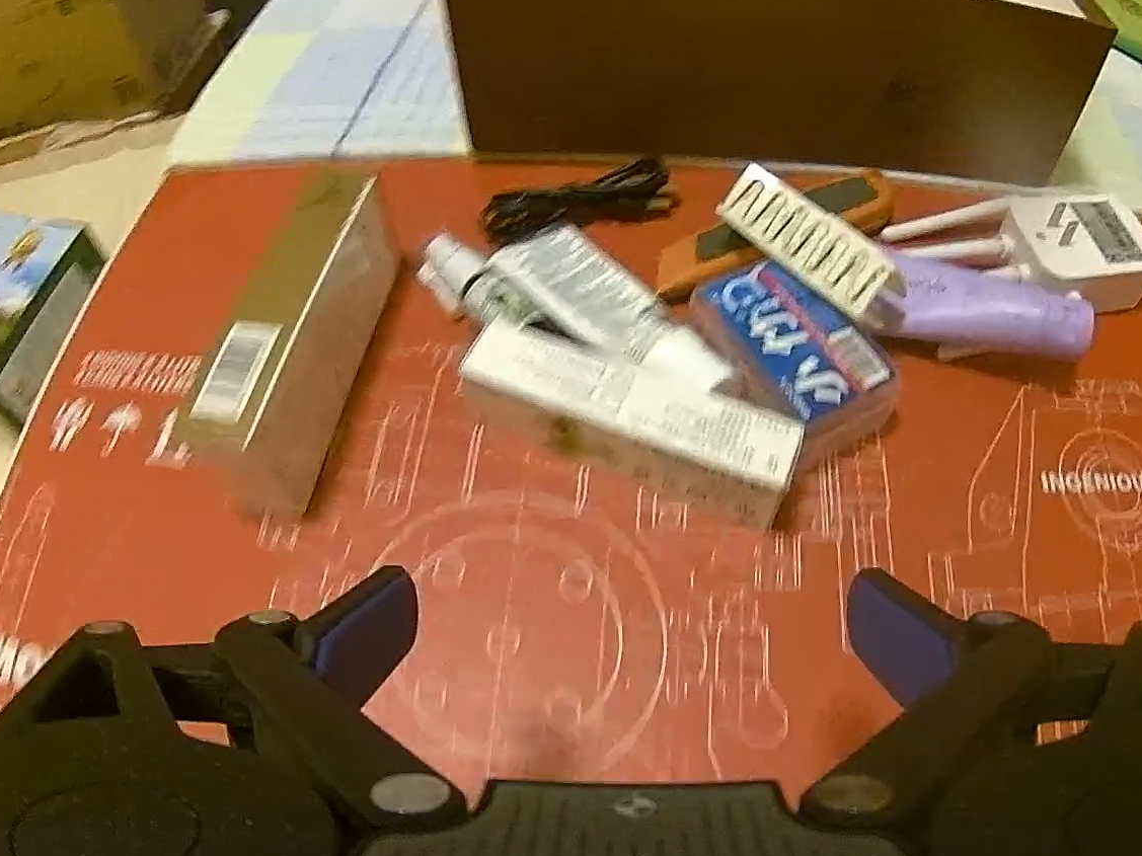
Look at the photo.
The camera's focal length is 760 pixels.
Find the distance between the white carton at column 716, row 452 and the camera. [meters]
0.257 m

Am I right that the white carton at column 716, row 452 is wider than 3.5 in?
no

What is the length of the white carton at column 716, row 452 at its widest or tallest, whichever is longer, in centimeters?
12.6 cm

